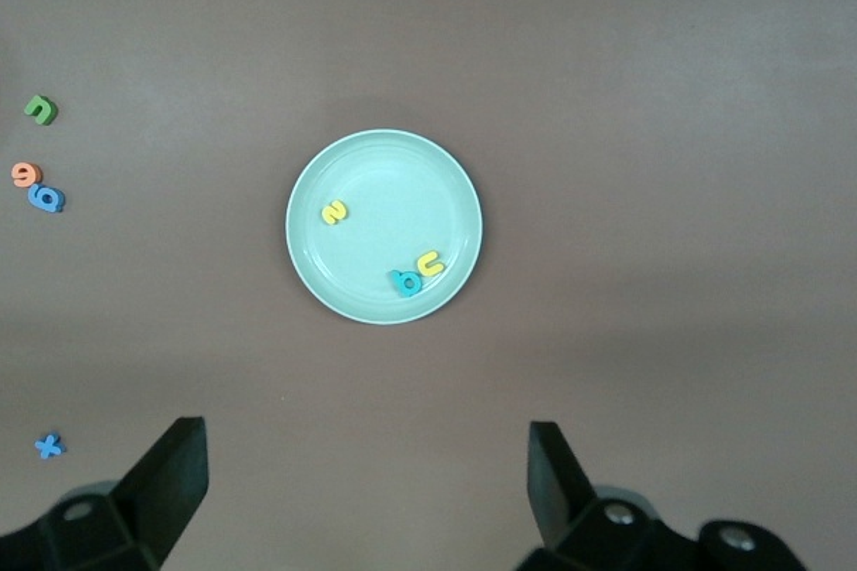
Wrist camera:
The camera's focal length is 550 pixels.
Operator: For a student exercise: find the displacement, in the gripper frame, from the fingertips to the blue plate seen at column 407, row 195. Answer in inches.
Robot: 0.5 to the right; 2.0 up; 16.3 forward
